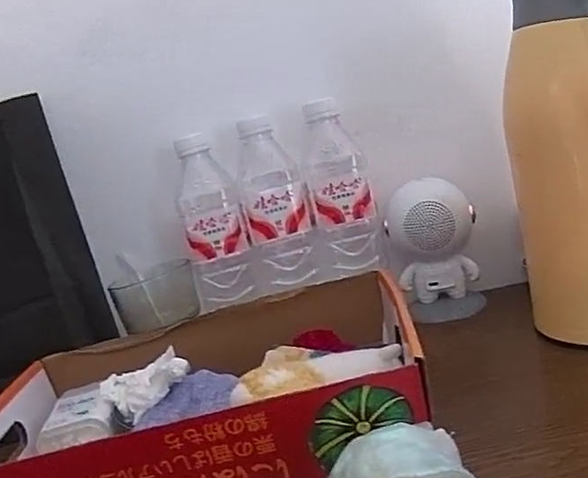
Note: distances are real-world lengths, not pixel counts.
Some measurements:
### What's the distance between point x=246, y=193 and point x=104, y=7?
That's roughly 10.3in.

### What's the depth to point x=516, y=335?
Point x=516, y=335 sits about 21.1in away.

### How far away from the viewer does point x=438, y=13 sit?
It's about 25.4in away.

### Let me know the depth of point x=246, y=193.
Roughly 25.1in from the viewpoint.

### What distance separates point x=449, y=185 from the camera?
24.6in or so.

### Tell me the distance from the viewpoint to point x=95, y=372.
Around 23.1in.

